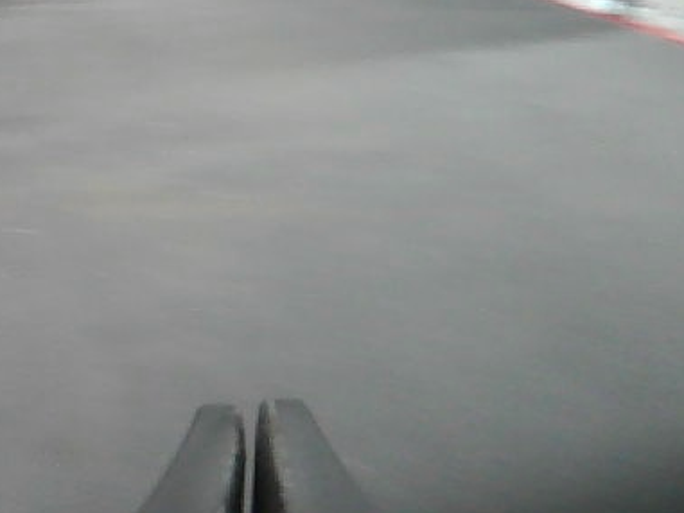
Could you estimate how far the spot at column 333, row 271 is from the camera in cm? Number only.
Answer:
49.9
Could you estimate how far the spot at column 480, row 234 is from the camera in cm? Number only.
Answer:
55.5
Could you estimate how far the spot at column 155, row 323 is from the camera in cm? Number only.
Answer:
43.7
